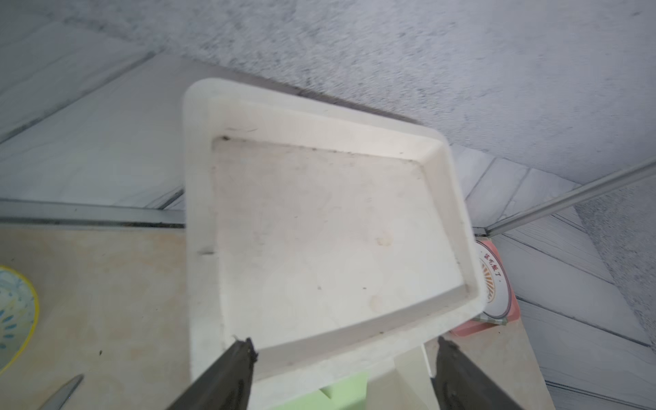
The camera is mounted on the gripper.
(1) Depth reading at the spot at (215, 166)?
[A] 345 mm
[B] 166 mm
[C] 79 mm
Solution: B
(2) Now find how far the spot at (345, 348) is from the spot at (454, 120).
[A] 153 mm
[B] 300 mm
Solution: B
(3) Please tell me the depth of the spot at (454, 120) as seen from the camera.
[A] 1204 mm
[B] 613 mm
[C] 312 mm
Solution: C
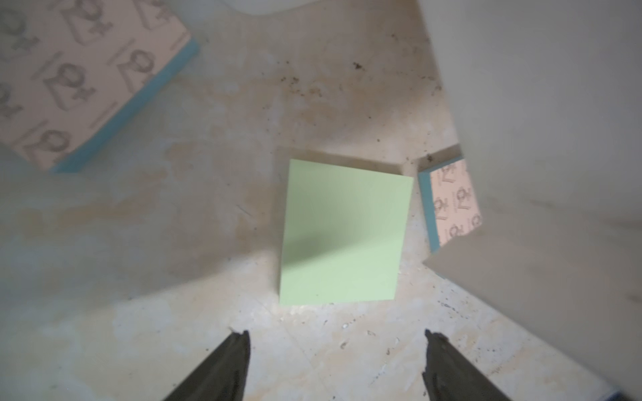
(4) Depth reading at the spot at (365, 374)?
[A] 79 mm
[B] 167 mm
Solution: B
(5) Now find how far the spot at (295, 312) is from the spot at (365, 374).
[A] 78 mm
[B] 292 mm
[C] 151 mm
[D] 566 mm
Solution: A
(6) Please tell me the depth of the spot at (120, 26) as seen from the camera.
[A] 41 mm
[B] 19 mm
[C] 183 mm
[D] 86 mm
Solution: D
